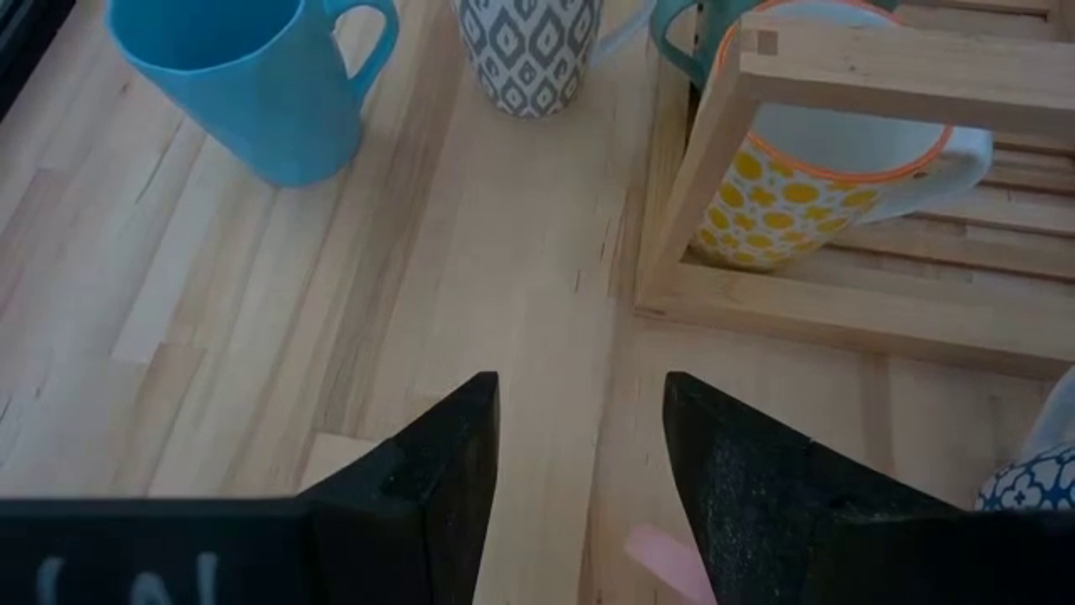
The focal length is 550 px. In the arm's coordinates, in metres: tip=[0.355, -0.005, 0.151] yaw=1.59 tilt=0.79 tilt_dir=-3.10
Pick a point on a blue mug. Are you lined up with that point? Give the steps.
Blue mug: pixel (256, 99)
Where the gripper would land if lowered straight down: (572, 494)
Offset right in the picture ≈ -0.140 m
Offset up in the picture ≈ 0.159 m
Picture right, in the arm's axes = (cos(yaw), sin(yaw)) = (cos(1.59), sin(1.59)) = (-0.019, 1.000)
Picture up, in the arm's axes = (-sin(yaw), cos(yaw)) = (-1.000, -0.019)
Move = offset right × picture right + offset up × picture up = -0.140 × (-0.019, 1.000) + 0.159 × (-1.000, -0.019) = (-0.156, -0.143) m
Goal = tip + move = (0.355, -0.005) + (-0.156, -0.143) = (0.199, -0.148) m
Length of the move = √((-0.156)² + (-0.143)²) = 0.212 m
Lined up (within 0.02 m)? 0.212 ≥ 0.02, so no
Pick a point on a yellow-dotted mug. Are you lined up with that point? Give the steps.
Yellow-dotted mug: pixel (833, 168)
Where the gripper would land if lowered straight down: (572, 494)
Offset right in the picture ≈ 0.092 m
Offset up in the picture ≈ 0.096 m
Picture right, in the arm's axes = (cos(yaw), sin(yaw)) = (cos(1.59), sin(1.59)) = (-0.019, 1.000)
Picture up, in the arm's axes = (-sin(yaw), cos(yaw)) = (-1.000, -0.019)
Move = offset right × picture right + offset up × picture up = 0.092 × (-0.019, 1.000) + 0.096 × (-1.000, -0.019) = (-0.098, 0.090) m
Goal = tip + move = (0.355, -0.005) + (-0.098, 0.090) = (0.257, 0.085) m
Length of the move = √((-0.098)² + 0.090²) = 0.133 m
Lined up (within 0.02 m)? 0.133 ≥ 0.02, so no
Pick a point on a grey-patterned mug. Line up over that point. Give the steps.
Grey-patterned mug: pixel (528, 36)
Where the gripper would land if lowered straight down: (572, 494)
Offset right in the picture ≈ -0.019 m
Offset up in the picture ≈ 0.206 m
Picture right, in the arm's axes = (cos(yaw), sin(yaw)) = (cos(1.59), sin(1.59)) = (-0.019, 1.000)
Picture up, in the arm's axes = (-sin(yaw), cos(yaw)) = (-1.000, -0.019)
Move = offset right × picture right + offset up × picture up = -0.019 × (-0.019, 1.000) + 0.206 × (-1.000, -0.019) = (-0.206, -0.023) m
Goal = tip + move = (0.355, -0.005) + (-0.206, -0.023) = (0.149, -0.028) m
Length of the move = √((-0.206)² + (-0.023)²) = 0.207 m
Lined up already (within 0.02 m)? 0.207 ≥ 0.02, so no
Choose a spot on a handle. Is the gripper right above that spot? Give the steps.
Handle: pixel (958, 175)
Where the gripper would land if lowered straight down: (572, 494)
Offset right in the picture ≈ 0.152 m
Offset up in the picture ≈ 0.108 m
Picture right, in the arm's axes = (cos(yaw), sin(yaw)) = (cos(1.59), sin(1.59)) = (-0.019, 1.000)
Picture up, in the arm's axes = (-sin(yaw), cos(yaw)) = (-1.000, -0.019)
Move = offset right × picture right + offset up × picture up = 0.152 × (-0.019, 1.000) + 0.108 × (-1.000, -0.019) = (-0.111, 0.150) m
Goal = tip + move = (0.355, -0.005) + (-0.111, 0.150) = (0.244, 0.145) m
Length of the move = √((-0.111)² + 0.150²) = 0.187 m
Lined up (within 0.02 m)? 0.187 ≥ 0.02, so no
